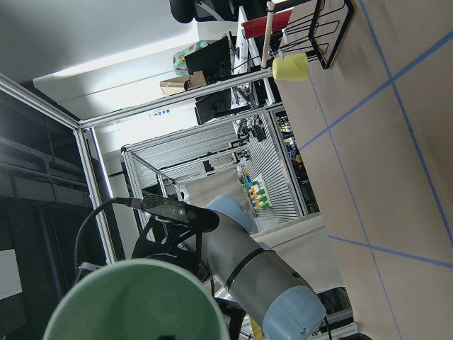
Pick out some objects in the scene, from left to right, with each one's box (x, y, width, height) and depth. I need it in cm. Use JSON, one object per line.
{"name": "black wire rack", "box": [271, 0, 83, 69], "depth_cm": 94.0}
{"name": "yellow cup", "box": [273, 52, 35, 29], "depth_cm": 88.1}

